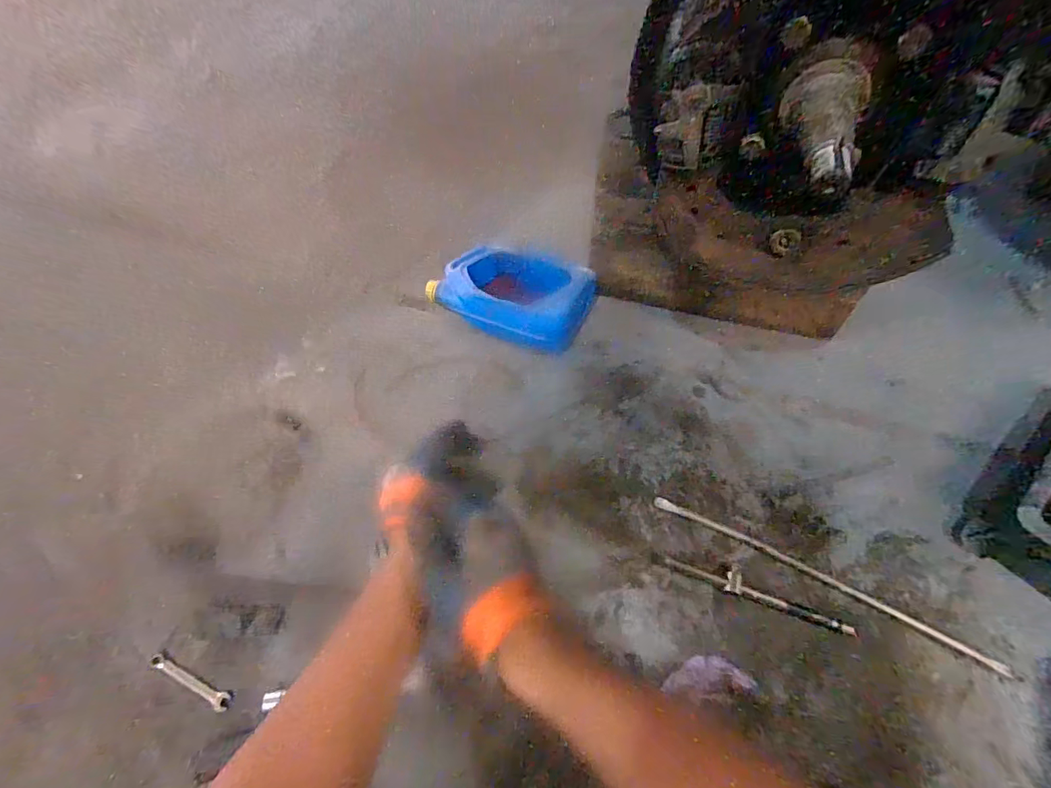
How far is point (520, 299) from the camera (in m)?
0.829
